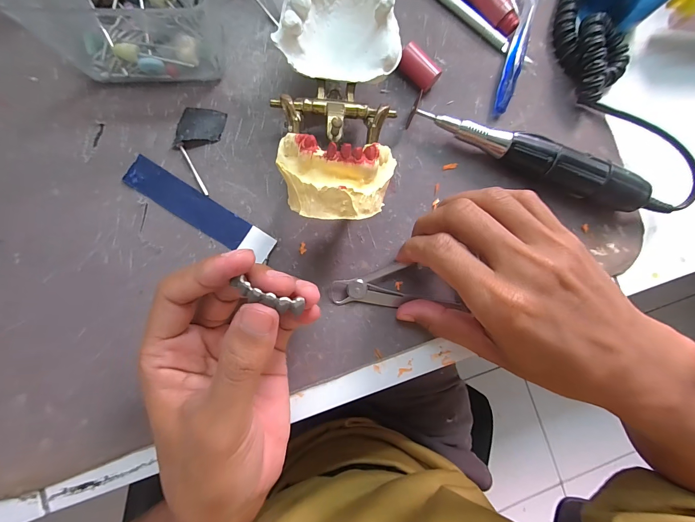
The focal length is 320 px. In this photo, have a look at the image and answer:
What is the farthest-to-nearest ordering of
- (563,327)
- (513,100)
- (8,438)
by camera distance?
(513,100) → (8,438) → (563,327)

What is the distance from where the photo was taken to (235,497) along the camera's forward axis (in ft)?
0.46

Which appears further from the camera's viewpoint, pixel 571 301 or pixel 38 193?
pixel 38 193

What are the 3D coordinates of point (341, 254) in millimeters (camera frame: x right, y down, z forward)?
(-4, -5, 216)

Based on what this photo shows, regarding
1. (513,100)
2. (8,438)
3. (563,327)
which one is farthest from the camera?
(513,100)

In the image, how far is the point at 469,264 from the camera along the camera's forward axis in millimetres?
162

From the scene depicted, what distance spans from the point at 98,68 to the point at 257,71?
0.10 m

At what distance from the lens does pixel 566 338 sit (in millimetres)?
153

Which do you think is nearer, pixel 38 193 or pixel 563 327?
pixel 563 327

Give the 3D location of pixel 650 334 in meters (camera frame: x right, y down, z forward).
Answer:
(0.158, 0.038, 0.166)

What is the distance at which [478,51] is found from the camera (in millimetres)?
245

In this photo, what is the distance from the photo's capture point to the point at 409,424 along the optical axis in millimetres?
427

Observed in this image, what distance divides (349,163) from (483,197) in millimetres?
81

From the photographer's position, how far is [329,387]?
0.693 ft

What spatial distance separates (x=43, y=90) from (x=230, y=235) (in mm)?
151

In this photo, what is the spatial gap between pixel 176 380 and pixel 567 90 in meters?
0.33

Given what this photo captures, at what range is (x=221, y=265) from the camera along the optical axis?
128 mm

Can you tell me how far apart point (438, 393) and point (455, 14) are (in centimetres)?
41.3

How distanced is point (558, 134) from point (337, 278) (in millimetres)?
203

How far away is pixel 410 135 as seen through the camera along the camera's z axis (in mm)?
230

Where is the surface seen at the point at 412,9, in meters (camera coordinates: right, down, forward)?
(0.049, -0.189, 0.240)

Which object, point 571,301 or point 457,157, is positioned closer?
point 571,301

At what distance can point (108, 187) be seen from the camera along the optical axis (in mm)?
203
